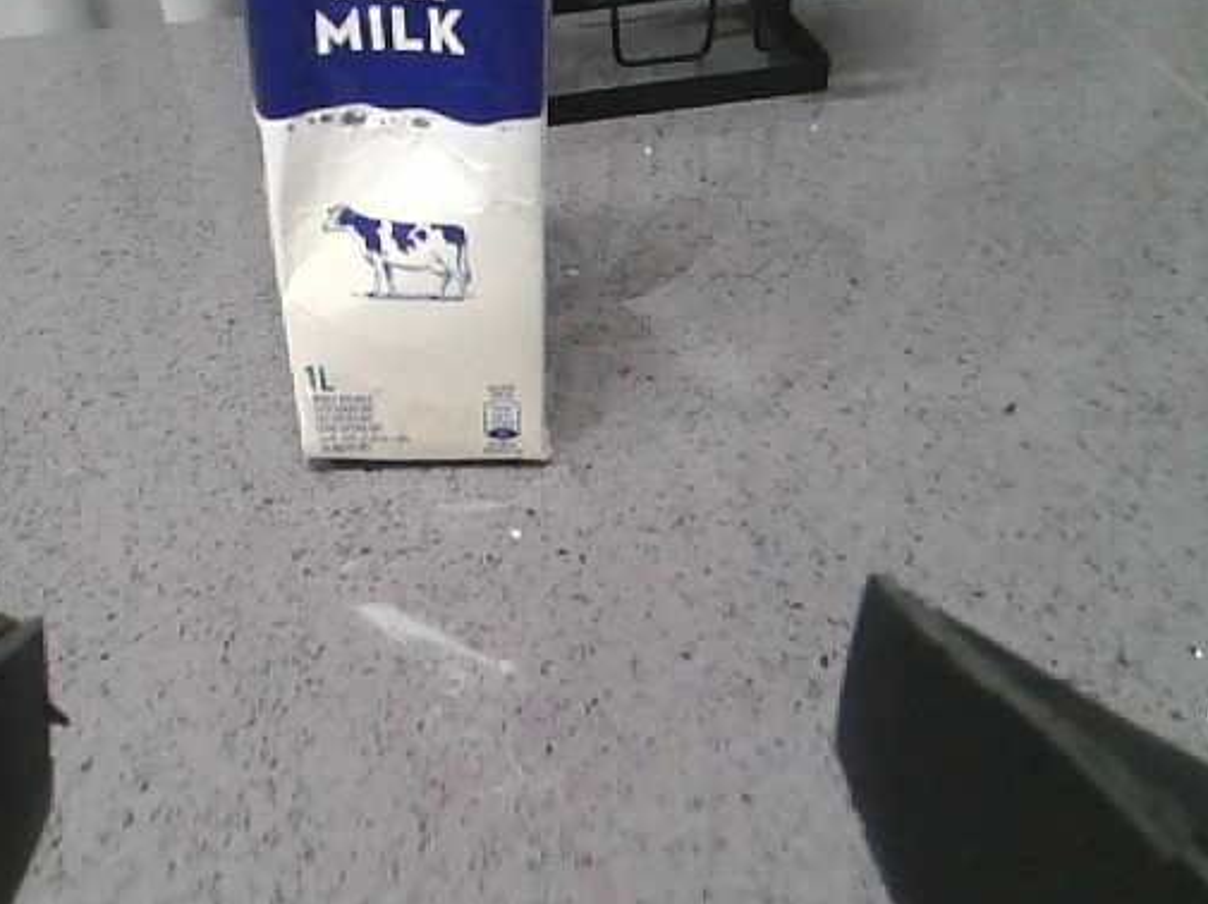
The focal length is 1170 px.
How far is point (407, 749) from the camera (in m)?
0.278
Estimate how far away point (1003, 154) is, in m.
0.469
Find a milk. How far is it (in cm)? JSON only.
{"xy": [393, 8], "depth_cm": 26.8}
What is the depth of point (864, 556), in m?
0.312
